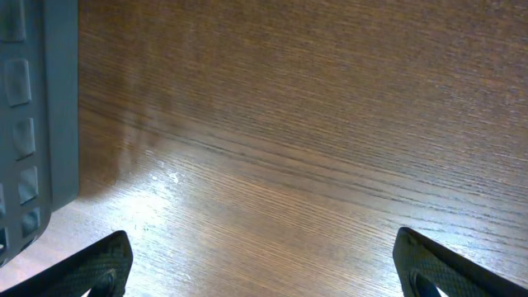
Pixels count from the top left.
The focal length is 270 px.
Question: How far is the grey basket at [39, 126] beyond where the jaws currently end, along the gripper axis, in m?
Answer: 0.093

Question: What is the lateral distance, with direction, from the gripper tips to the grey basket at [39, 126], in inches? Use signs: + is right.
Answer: -5.9

